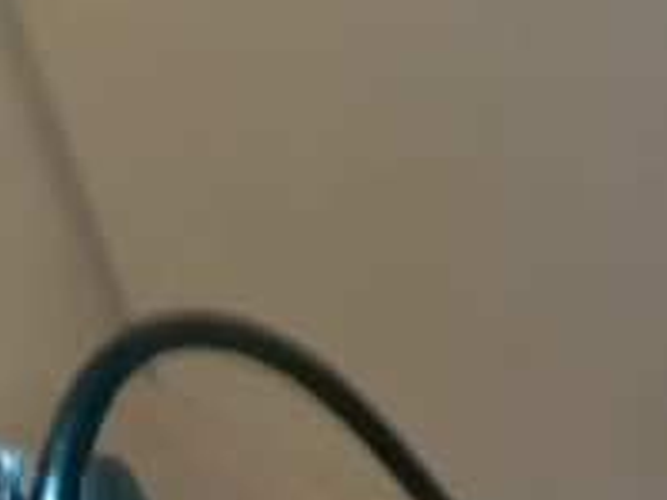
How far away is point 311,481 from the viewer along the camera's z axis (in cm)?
100.3

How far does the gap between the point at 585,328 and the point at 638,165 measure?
0.123 metres

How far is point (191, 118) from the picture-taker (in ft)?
2.772

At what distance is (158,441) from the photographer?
110.6 centimetres

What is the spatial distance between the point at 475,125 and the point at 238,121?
0.217m

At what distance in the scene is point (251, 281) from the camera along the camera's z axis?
0.904m

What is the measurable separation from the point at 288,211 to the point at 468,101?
0.213 meters

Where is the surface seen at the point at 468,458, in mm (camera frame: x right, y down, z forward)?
(87, 141, 814)

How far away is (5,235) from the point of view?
1.116m

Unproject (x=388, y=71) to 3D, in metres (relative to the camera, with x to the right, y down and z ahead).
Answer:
(0.032, -0.108, 0.672)

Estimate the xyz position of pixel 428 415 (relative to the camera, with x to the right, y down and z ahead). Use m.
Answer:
(0.061, 0.114, 0.823)

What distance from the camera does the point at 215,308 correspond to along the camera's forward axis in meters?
0.971

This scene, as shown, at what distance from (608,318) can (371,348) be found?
21.9 cm

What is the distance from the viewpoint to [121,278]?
1.087m

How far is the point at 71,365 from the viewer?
1.211 meters

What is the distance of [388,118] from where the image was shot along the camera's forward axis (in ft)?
2.275
